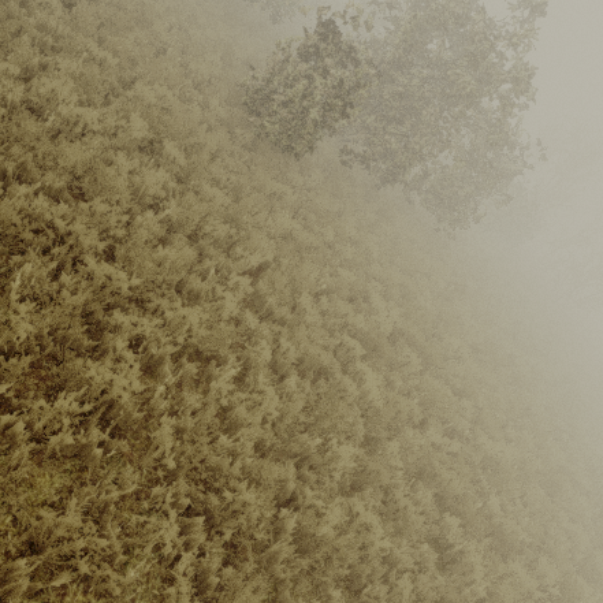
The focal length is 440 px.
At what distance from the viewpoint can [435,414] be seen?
8743 mm

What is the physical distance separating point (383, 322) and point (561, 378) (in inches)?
533

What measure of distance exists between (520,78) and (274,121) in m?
6.68

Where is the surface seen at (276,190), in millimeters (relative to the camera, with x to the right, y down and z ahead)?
(-544, -2557, 9781)

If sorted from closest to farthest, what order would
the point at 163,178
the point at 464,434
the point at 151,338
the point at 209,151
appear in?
1. the point at 151,338
2. the point at 163,178
3. the point at 209,151
4. the point at 464,434

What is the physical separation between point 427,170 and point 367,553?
47.4 ft

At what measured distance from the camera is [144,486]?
4.68m

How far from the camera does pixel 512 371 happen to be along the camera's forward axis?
584 inches

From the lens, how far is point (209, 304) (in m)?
6.23

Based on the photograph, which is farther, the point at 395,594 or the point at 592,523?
the point at 592,523

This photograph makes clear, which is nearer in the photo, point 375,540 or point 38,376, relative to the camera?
point 38,376

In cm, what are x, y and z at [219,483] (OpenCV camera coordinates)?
(-83, 185, 487)

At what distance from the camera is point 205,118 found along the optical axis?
9905 mm

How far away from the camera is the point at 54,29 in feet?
25.4

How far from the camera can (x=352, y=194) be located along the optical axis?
13.8 m

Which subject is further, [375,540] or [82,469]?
[375,540]

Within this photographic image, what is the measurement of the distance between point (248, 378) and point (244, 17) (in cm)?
1846

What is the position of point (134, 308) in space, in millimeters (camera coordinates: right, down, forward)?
(-2032, 48, 5567)

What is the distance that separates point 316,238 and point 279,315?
3.18 meters

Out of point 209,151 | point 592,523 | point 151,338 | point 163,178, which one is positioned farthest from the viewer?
point 592,523

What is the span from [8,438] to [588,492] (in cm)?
1484

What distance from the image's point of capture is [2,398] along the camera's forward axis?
424cm

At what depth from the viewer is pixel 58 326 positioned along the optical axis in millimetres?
4750
